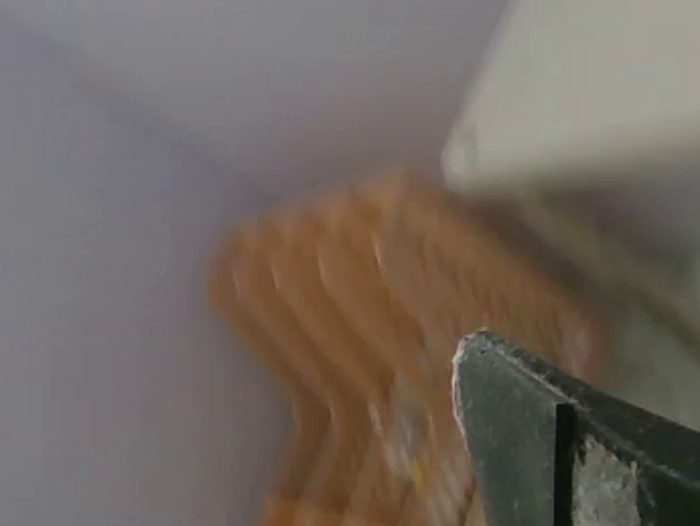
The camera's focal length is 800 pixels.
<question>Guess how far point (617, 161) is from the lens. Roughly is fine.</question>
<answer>37 cm, roughly.</answer>
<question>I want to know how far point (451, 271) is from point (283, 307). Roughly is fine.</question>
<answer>Around 22 cm.</answer>
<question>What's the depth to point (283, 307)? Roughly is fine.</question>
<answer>Depth: 91 cm.</answer>
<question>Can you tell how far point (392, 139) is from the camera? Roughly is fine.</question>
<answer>Looks like 80 cm.</answer>
